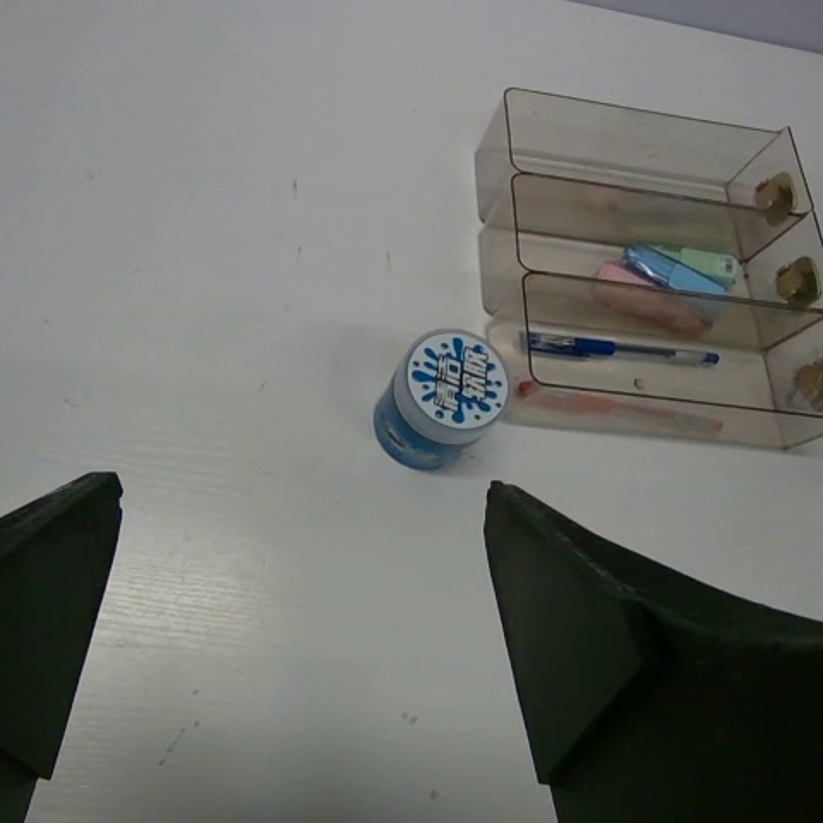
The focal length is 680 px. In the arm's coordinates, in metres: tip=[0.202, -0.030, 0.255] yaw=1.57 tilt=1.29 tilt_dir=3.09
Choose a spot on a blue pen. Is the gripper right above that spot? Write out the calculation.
Blue pen: at (544, 343)
Going straight down, the gripper lands at: (235, 616)
Offset right in the picture ≈ 0.200 m
Offset up in the picture ≈ 0.187 m
Picture right, in the arm's axes = (cos(yaw), sin(yaw)) = (cos(1.57), sin(1.57)) = (0.001, 1.000)
Picture up, in the arm's axes = (-sin(yaw), cos(yaw)) = (-1.000, 0.001)
Move = offset right * picture right + offset up * picture up = 0.200 * (0.001, 1.000) + 0.187 * (-1.000, 0.001) = (-0.187, 0.200) m
Goal = tip + move = (0.202, -0.030) + (-0.187, 0.200) = (0.015, 0.170) m
Distance to move = sqrt((-0.187)^2 + 0.200^2) = 0.274 m
Lined up (within 0.02 m)? 0.274 >= 0.02, so no
